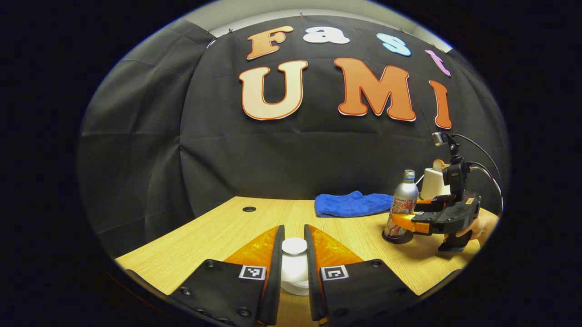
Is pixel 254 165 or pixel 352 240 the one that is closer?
pixel 352 240

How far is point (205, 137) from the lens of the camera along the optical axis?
61.2 cm

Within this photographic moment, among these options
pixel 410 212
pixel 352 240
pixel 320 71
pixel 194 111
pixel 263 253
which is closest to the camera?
pixel 263 253

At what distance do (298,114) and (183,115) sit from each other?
1.945ft

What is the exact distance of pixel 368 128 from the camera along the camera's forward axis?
52.2 centimetres

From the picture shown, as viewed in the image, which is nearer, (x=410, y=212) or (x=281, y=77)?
(x=410, y=212)

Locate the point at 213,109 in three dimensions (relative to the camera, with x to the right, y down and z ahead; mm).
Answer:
(-388, -326, 597)

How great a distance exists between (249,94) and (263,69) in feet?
0.545

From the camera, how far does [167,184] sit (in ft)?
1.585

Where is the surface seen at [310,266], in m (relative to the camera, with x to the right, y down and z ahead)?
(0.012, 0.073, 0.072)

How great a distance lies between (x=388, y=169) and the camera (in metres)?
0.548

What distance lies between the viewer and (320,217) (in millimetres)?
476

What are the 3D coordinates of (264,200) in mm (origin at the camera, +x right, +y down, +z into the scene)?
(-128, 178, 664)

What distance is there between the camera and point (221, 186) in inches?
26.65

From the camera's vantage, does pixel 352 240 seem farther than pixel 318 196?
No

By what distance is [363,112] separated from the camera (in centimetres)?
50.2

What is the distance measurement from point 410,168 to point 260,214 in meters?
0.703

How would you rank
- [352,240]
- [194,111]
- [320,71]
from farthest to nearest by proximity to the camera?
[194,111] > [320,71] > [352,240]

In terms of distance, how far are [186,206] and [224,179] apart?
282 mm

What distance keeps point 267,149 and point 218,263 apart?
1.935 feet

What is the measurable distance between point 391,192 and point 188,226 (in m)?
0.836

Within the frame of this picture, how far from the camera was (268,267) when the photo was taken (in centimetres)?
7.2

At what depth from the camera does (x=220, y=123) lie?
0.613 meters
